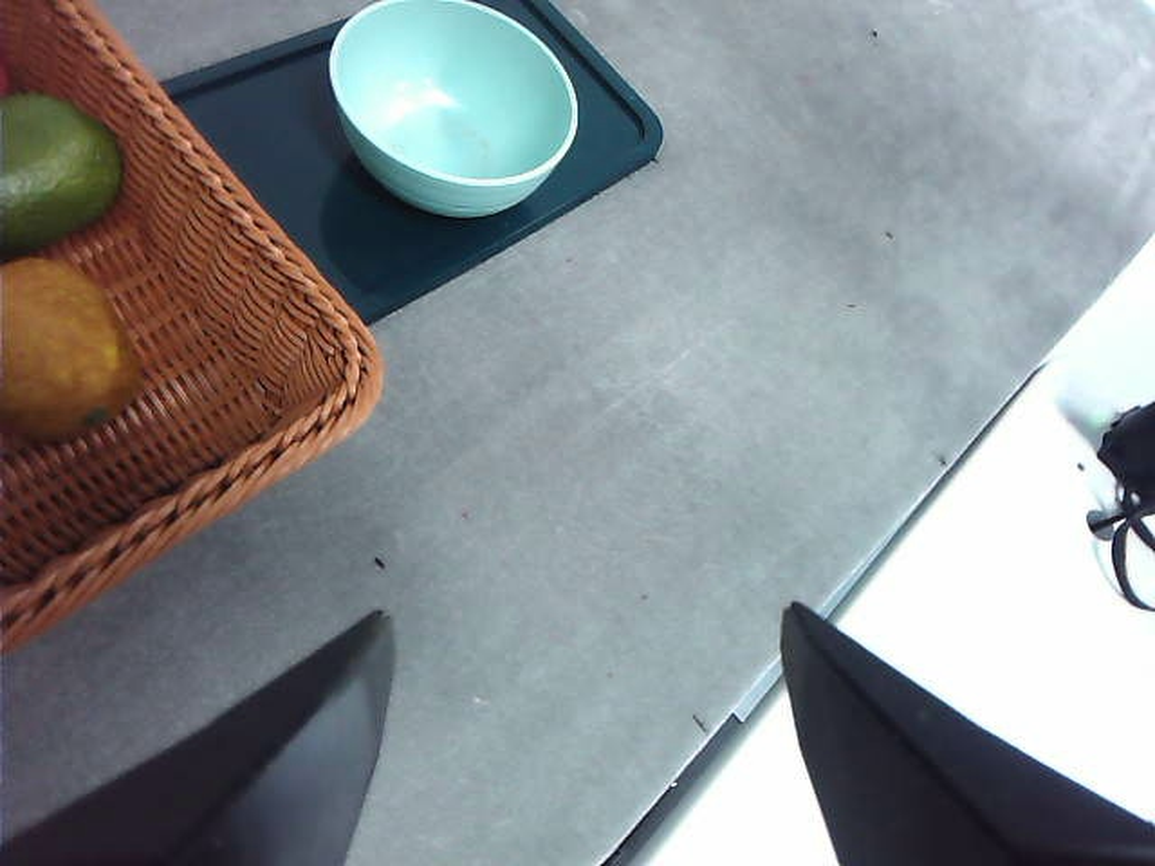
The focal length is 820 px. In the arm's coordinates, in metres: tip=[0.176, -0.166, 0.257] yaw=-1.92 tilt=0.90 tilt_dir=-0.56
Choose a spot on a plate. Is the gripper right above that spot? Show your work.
Plate: pixel (273, 136)
Spot straight below the gripper: (443, 796)
Offset right in the picture ≈ -0.117 m
Offset up in the picture ≈ 0.309 m
Picture right, in the arm's axes = (cos(yaw), sin(yaw)) = (cos(-1.92), sin(-1.92)) = (-0.342, -0.940)
Picture up, in the arm's axes = (-sin(yaw), cos(yaw)) = (0.940, -0.342)
Move = offset right × picture right + offset up × picture up = -0.117 × (-0.342, -0.940) + 0.309 × (0.940, -0.342) = (0.330, 0.004) m
Target = tip + move = (0.176, -0.166) + (0.330, 0.004) = (0.506, -0.162) m
Length of the move = √(0.330² + 0.004²) = 0.330 m
Lined up (within 0.02 m)? 0.330 ≥ 0.02, so no
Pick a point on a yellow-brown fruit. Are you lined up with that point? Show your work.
Yellow-brown fruit: pixel (58, 349)
Spot straight below the gripper: (443, 796)
Offset right in the picture ≈ -0.157 m
Offset up in the picture ≈ 0.138 m
Picture right, in the arm's axes = (cos(yaw), sin(yaw)) = (cos(-1.92), sin(-1.92)) = (-0.342, -0.940)
Picture up, in the arm's axes = (-sin(yaw), cos(yaw)) = (0.940, -0.342)
Move = offset right × picture right + offset up × picture up = -0.157 × (-0.342, -0.940) + 0.138 × (0.940, -0.342) = (0.183, 0.100) m
Target = tip + move = (0.176, -0.166) + (0.183, 0.100) = (0.359, -0.066) m
Length of the move = √(0.183² + 0.100²) = 0.209 m
Lined up (within 0.02 m)? 0.209 ≥ 0.02, so no
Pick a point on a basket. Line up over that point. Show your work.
Basket: pixel (219, 345)
Spot straight below the gripper: (443, 796)
Offset right in the picture ≈ -0.117 m
Offset up in the picture ≈ 0.178 m
Picture right, in the arm's axes = (cos(yaw), sin(yaw)) = (cos(-1.92), sin(-1.92)) = (-0.342, -0.940)
Picture up, in the arm's axes = (-sin(yaw), cos(yaw)) = (0.940, -0.342)
Move = offset right × picture right + offset up × picture up = -0.117 × (-0.342, -0.940) + 0.178 × (0.940, -0.342) = (0.207, 0.049) m
Target = tip + move = (0.176, -0.166) + (0.207, 0.049) = (0.383, -0.117) m
Length of the move = √(0.207² + 0.049²) = 0.213 m
Lined up before the move (within 0.02 m)? 0.213 ≥ 0.02, so no
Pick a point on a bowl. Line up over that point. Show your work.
Bowl: pixel (453, 107)
Spot straight below the gripper: (443, 796)
Offset right in the picture ≈ -0.028 m
Offset up in the picture ≈ 0.349 m
Picture right, in the arm's axes = (cos(yaw), sin(yaw)) = (cos(-1.92), sin(-1.92)) = (-0.342, -0.940)
Picture up, in the arm's axes = (-sin(yaw), cos(yaw)) = (0.940, -0.342)
Move = offset right × picture right + offset up × picture up = -0.028 × (-0.342, -0.940) + 0.349 × (0.940, -0.342) = (0.338, -0.093) m
Target = tip + move = (0.176, -0.166) + (0.338, -0.093) = (0.514, -0.259) m
Length of the move = √(0.338² + (-0.093)²) = 0.351 m
Lined up before the move (within 0.02 m)? 0.351 ≥ 0.02, so no
